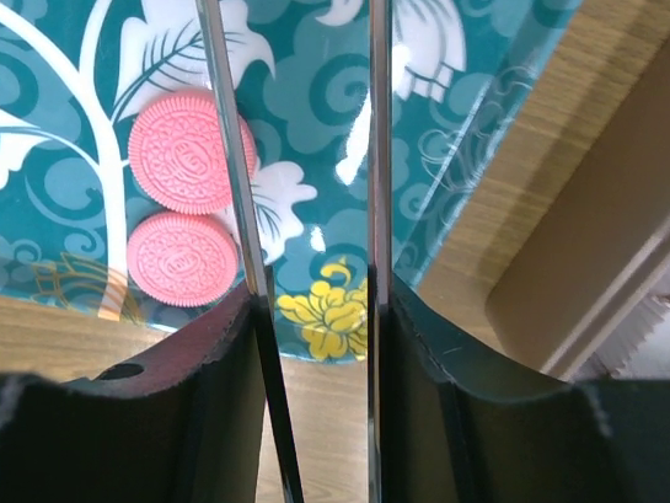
Point <342, 369> is at a depth of 9.7 inches.
In camera coordinates, point <76, 359> has a depth of 9.0 inches.
Comparing point <330, 486> with point <69, 261>, the nearer to the camera is point <69, 261>.
The distance from the camera to point <170, 111> comes out to 6.3 inches.
Point <176, 353> appears at a camera distance of 3.2 inches.
Point <396, 301> is at a depth of 4.4 inches.
